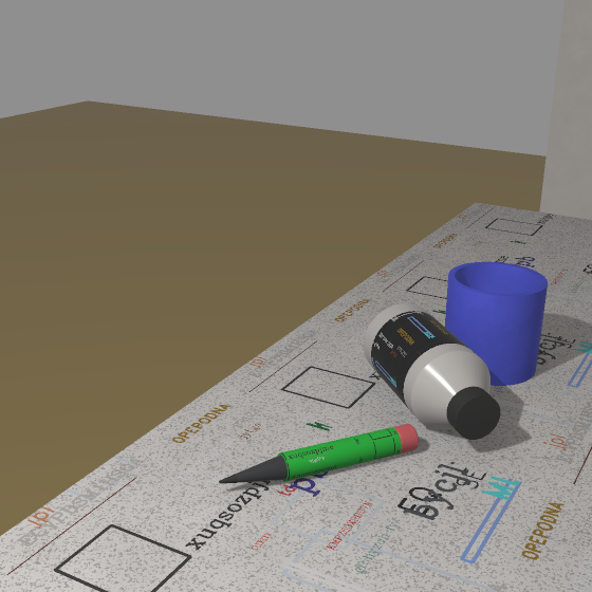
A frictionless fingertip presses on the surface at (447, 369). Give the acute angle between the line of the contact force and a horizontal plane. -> 51 degrees
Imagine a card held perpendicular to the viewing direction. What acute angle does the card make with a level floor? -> 68 degrees
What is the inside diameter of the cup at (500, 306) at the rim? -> 6.2 cm
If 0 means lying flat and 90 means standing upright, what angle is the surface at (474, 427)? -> 90 degrees
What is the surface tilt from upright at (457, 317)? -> 1 degree
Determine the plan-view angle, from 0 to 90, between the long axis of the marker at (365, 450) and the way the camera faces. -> 65 degrees
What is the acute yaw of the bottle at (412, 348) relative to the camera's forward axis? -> 18 degrees
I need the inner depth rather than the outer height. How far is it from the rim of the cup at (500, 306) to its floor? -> 6.3 cm
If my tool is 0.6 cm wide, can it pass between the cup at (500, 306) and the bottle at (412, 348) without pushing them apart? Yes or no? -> yes
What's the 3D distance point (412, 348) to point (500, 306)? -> 8.1 cm
